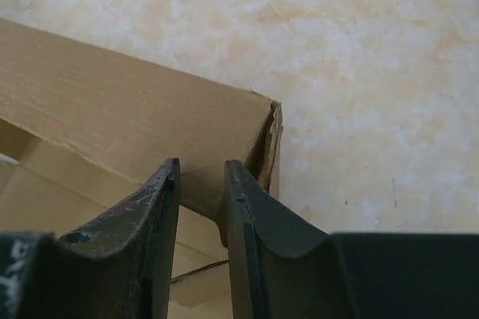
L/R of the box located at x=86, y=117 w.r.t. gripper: left
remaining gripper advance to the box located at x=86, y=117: 3.9 cm
